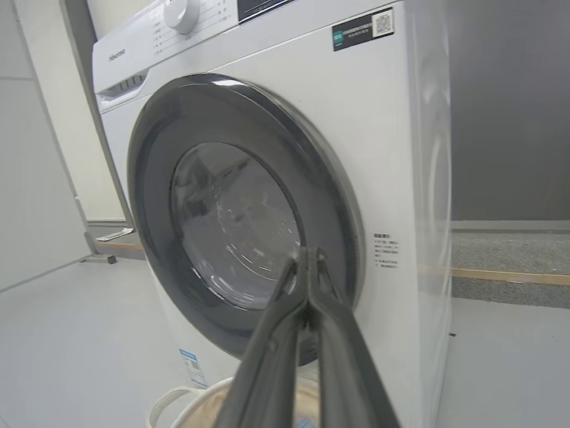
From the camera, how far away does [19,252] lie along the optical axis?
1778 mm

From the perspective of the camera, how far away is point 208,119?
448 millimetres

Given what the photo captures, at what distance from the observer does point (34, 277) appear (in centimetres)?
185.4

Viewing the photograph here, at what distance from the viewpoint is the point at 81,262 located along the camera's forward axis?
2.16 metres

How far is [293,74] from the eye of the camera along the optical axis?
37.1 centimetres

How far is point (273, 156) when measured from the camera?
0.40m

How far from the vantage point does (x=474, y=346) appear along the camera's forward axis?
0.75 metres

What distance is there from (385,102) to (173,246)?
0.49 m

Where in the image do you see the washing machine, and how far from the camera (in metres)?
[399,149], 0.322 metres

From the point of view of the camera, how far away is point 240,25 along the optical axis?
40.5 cm

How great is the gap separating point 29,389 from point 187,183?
38.43 inches

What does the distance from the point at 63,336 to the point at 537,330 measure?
1.71m

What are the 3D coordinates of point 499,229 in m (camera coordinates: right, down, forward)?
(0.817, 0.058, 1.047)

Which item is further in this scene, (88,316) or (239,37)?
(88,316)

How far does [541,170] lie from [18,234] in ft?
8.55

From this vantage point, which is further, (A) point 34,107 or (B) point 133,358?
(A) point 34,107

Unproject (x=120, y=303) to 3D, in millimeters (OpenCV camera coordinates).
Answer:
(-799, 434, 1471)

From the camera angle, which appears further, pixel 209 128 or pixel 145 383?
pixel 145 383
